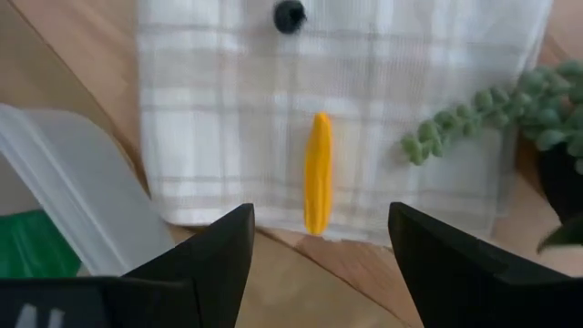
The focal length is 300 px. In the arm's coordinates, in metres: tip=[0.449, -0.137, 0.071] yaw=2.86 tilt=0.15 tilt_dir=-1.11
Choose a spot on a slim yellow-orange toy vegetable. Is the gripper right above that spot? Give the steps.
Slim yellow-orange toy vegetable: pixel (317, 173)
Going straight down, the gripper lands at: (326, 180)
Gap right in the picture ≈ -0.005 m
Gap up in the picture ≈ 0.003 m
Picture right, in the arm's axes = (cos(yaw), sin(yaw)) = (cos(2.86), sin(2.86)) = (-0.961, 0.278)
Picture up, in the arm's axes = (-sin(yaw), cos(yaw)) = (-0.278, -0.961)
Move = gap right × picture right + gap up × picture up = -0.005 × (-0.961, 0.278) + 0.003 × (-0.278, -0.961) = (0.004, -0.004) m
Goal = tip + move = (0.449, -0.137) + (0.004, -0.004) = (0.453, -0.141) m
Distance to move = √(0.004² + (-0.004)²) = 0.006 m
Lined up (within 0.02 m)? 0.006 < 0.02, so yes
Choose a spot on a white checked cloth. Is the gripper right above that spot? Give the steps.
White checked cloth: pixel (411, 82)
Going straight down, the gripper lands at: (326, 180)
Gap right in the picture ≈ 0.041 m
Gap up in the picture ≈ 0.048 m
Picture right, in the arm's axes = (cos(yaw), sin(yaw)) = (cos(2.86), sin(2.86)) = (-0.961, 0.278)
Picture up, in the arm's axes = (-sin(yaw), cos(yaw)) = (-0.278, -0.961)
Move = gap right × picture right + gap up × picture up = 0.041 × (-0.961, 0.278) + 0.048 × (-0.278, -0.961) = (-0.053, -0.035) m
Goal = tip + move = (0.449, -0.137) + (-0.053, -0.035) = (0.396, -0.172) m
Distance to move = √((-0.053)² + (-0.035)²) = 0.064 m
Lined up (within 0.02 m)? 0.064 ≥ 0.02, so no
